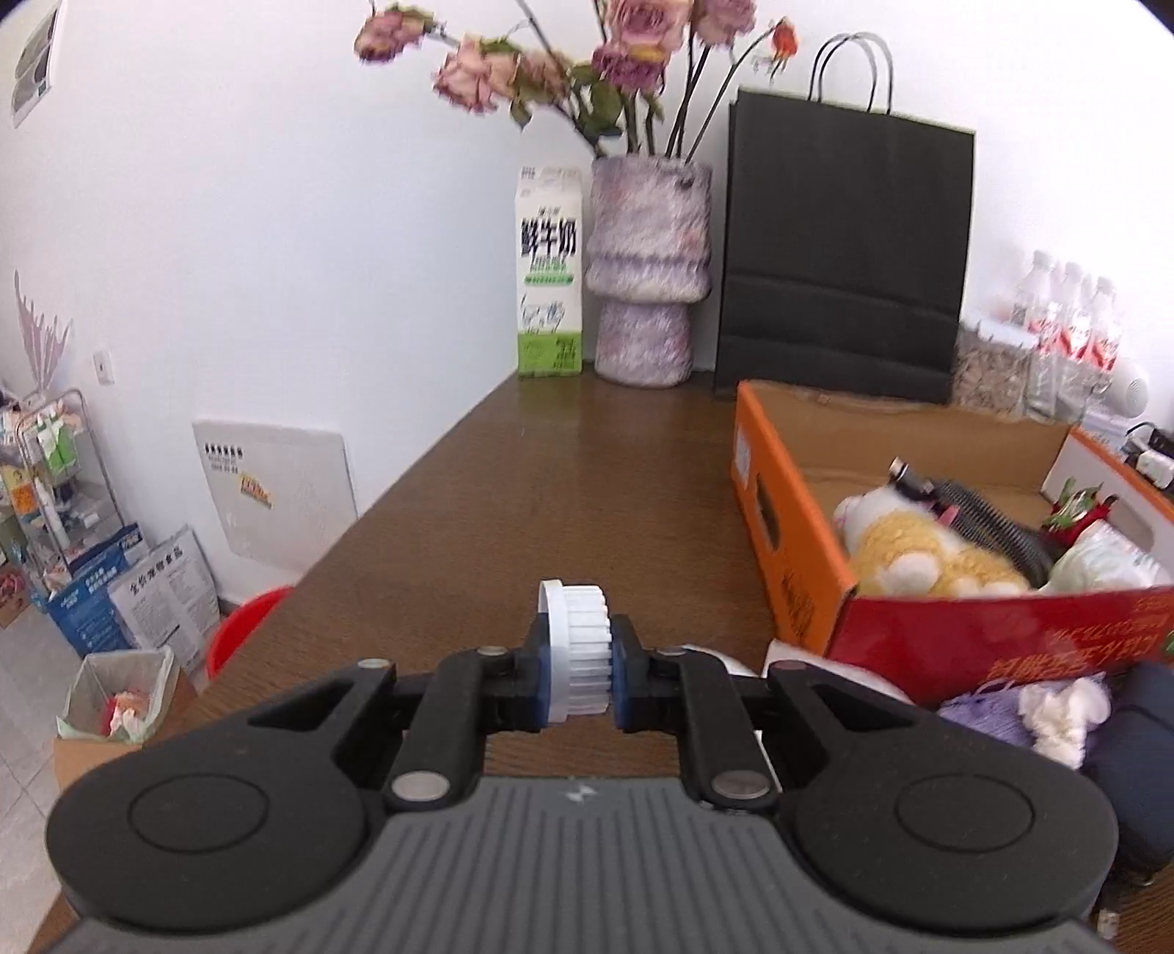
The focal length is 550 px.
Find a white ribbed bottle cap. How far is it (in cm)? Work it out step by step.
Position in the image: (577, 610)
Opposite edges: (571, 585), (582, 714)
Span in pixels = sqrt((582 - 571)^2 + (714 - 585)^2) = 129 px
Real span ≈ 3.1 cm
Distance from the camera = focal length * real span / span in pixels = 550 * 3.1 / 129 = 13.2 cm
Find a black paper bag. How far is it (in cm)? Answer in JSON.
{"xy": [850, 207], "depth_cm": 43.6}
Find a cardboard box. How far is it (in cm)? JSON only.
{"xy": [805, 448], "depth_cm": 38.0}
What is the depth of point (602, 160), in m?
0.47
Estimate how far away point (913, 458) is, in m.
0.38
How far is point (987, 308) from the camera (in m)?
0.52
